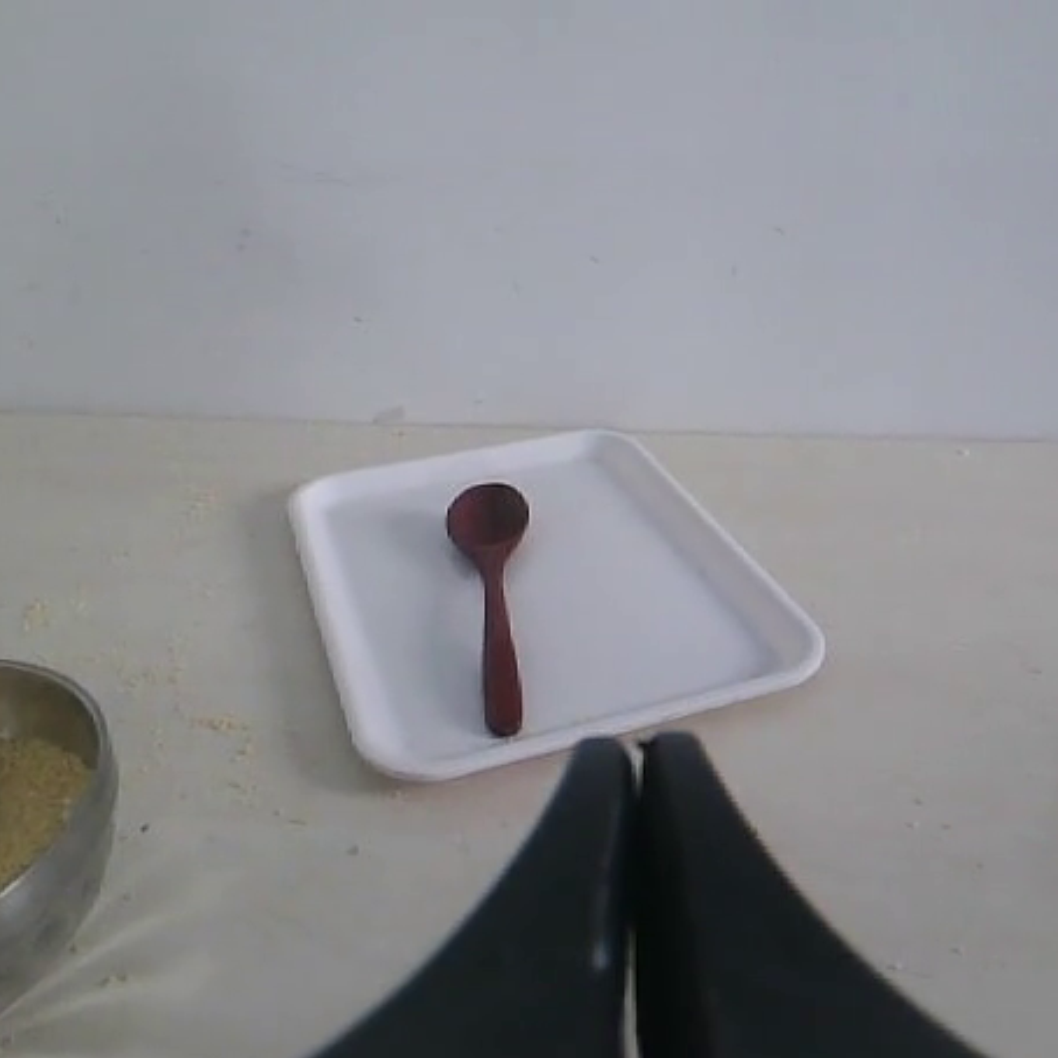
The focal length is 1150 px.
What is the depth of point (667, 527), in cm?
58.9
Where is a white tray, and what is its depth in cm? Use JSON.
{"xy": [646, 623], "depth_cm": 51.5}
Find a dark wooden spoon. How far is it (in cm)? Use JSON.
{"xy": [488, 513], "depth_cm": 57.5}
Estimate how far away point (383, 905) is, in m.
0.375
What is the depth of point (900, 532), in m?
0.589
